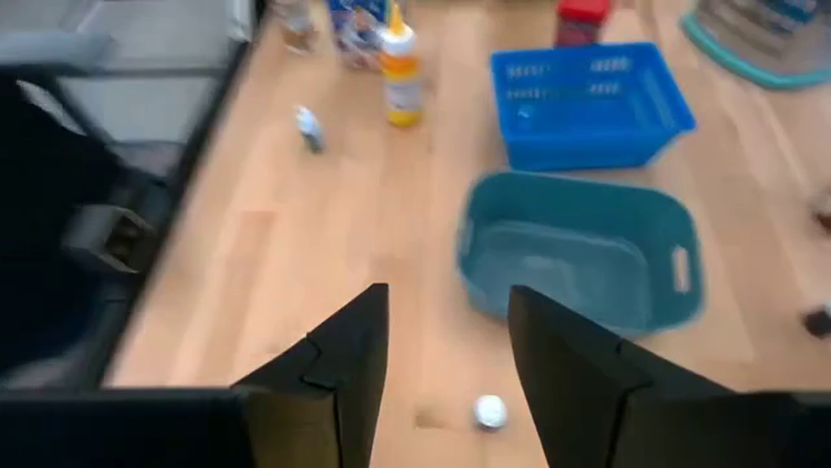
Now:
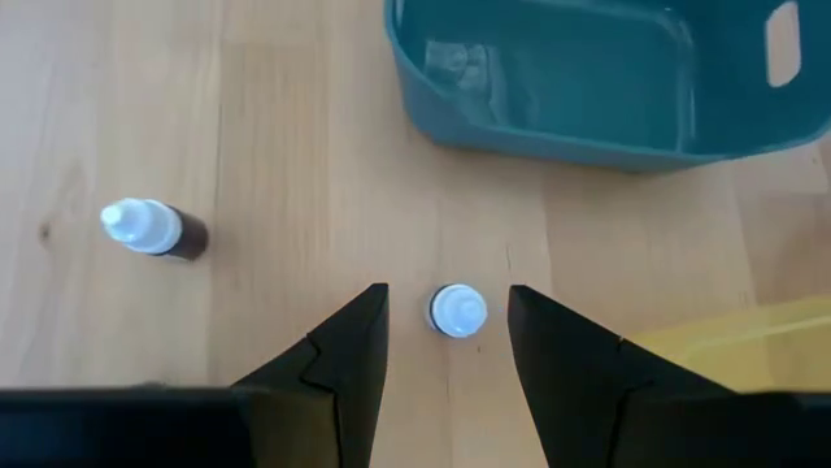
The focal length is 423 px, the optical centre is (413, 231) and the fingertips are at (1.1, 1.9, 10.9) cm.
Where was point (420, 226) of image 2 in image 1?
[473, 365]
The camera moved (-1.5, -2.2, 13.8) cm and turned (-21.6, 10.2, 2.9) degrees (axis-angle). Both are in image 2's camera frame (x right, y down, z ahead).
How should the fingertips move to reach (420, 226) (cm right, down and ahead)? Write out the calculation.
Same point in image 1: (473, 365)
Lens distortion: small
Corrected for the turn = (473, 365) rotated by (21.6, -10.2, -2.9) degrees = (398, 199)
Shift in y = 199 - 226 = -27 px
Pixels from centre = 199 - 231 = -32 px
Depth = (focal length × move down - pixels from centre × move ahead) / shift = (423 × (-2.2) - (-32) × 13.8) / (-27) = (-930.6 - (-441.6)) / (-27) = -489 / (-27) = 18.1 cm
Right of the camera = (x - centre x) × depth / focal length = (420 - 413) × 18.1 / 423 = 0.3 cm
Down from the camera = (y - centre y) × depth / focal length = (226 - 231) × 18.1 / 423 = -0.2 cm
Offset = (right, down, depth) - fingertips = (0.3, -0.2, 18.1) - (1.1, 1.9, 10.9) = (-0.8, -2.1, 7.2) cm
Is that point where the fingertips would close? no
